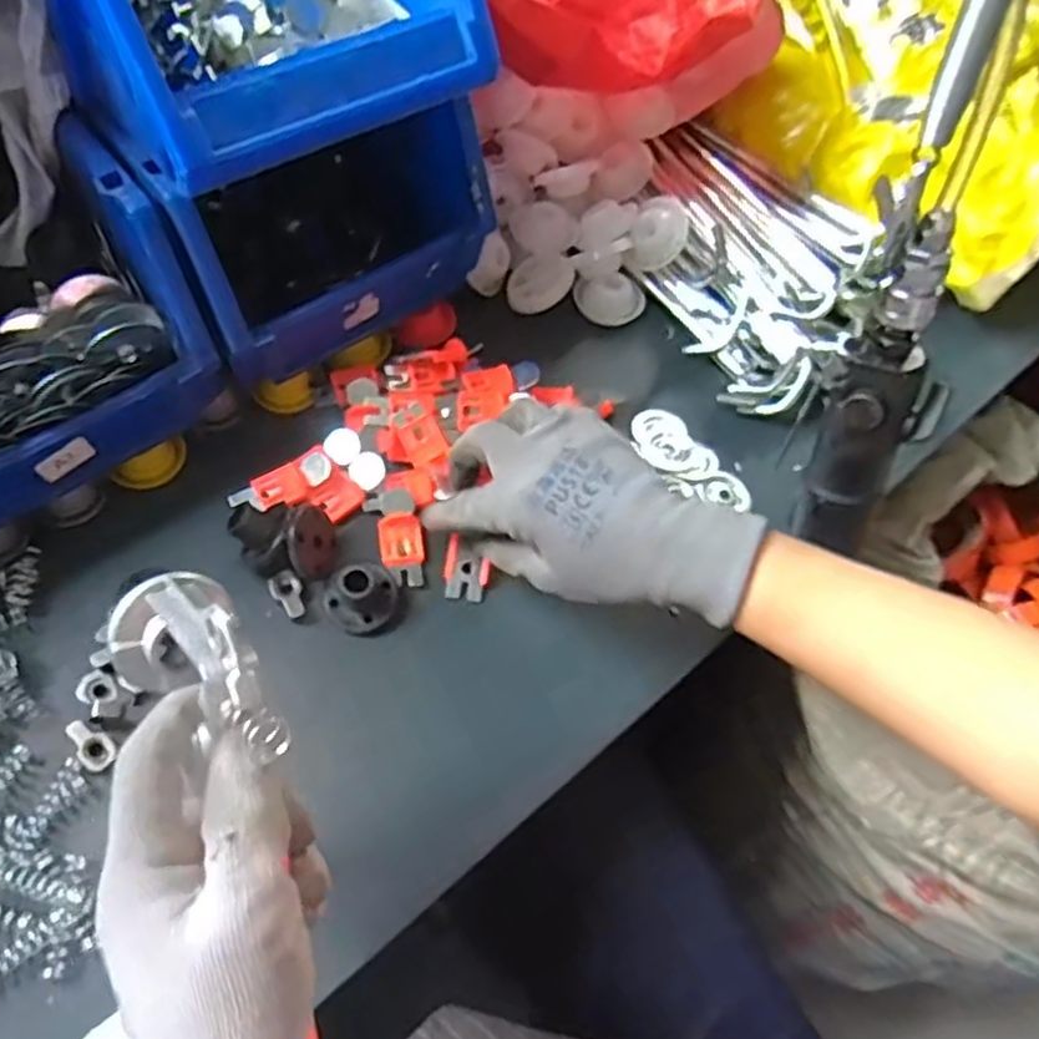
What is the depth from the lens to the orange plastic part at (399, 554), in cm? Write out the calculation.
Opposite edges: (400, 511), (407, 586)
Real size parallel to the image plane: about 4.4 cm
Size in pixels = sqrt((407 - 400)^2 + (586 - 511)^2) = 75 px
Focal length: about 830 px
Depth = focal length * real size / size in pixels = 830 * 4.4 / 75 = 48.7 cm
